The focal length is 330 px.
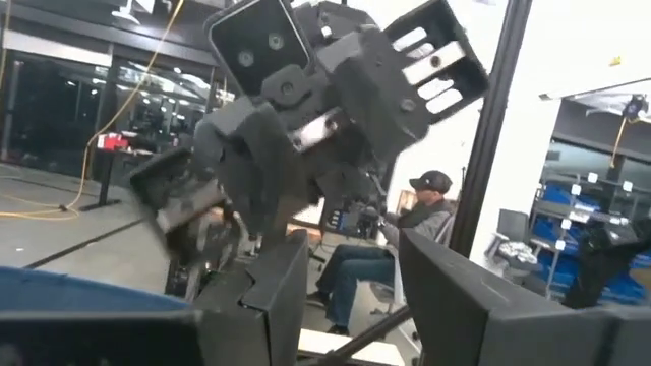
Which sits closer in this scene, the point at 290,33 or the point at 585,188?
the point at 290,33

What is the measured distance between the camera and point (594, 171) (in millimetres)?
4226

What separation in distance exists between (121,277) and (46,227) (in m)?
1.185

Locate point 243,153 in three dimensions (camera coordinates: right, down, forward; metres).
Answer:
(-0.038, -0.015, 0.150)

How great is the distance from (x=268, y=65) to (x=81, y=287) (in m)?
0.311

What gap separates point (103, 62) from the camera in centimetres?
390.0

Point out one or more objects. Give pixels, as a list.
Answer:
- seated person (393, 242)

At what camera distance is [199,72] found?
13.532 feet

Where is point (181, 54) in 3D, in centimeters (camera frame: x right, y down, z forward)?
(-181.5, -163.8, 406.4)

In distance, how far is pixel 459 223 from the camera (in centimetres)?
65.2

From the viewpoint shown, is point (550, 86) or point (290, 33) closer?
point (290, 33)

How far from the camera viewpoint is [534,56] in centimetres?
353.5

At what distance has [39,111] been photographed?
3789mm

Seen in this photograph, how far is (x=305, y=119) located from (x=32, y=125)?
16.517ft

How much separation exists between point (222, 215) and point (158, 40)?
15.406 ft

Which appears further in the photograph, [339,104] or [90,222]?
[90,222]

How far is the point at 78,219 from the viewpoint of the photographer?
328.9cm

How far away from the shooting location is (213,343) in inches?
1.46
